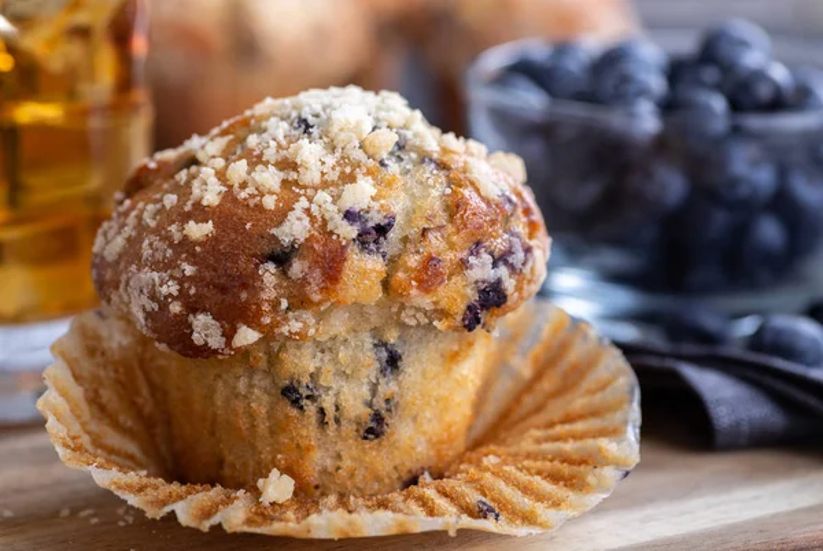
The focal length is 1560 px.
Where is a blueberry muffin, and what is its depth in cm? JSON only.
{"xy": [320, 289], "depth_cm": 25.5}
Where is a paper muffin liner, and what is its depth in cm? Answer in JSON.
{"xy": [487, 490], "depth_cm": 26.4}
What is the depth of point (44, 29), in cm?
33.4
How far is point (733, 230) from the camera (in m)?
0.376
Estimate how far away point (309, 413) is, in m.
0.266
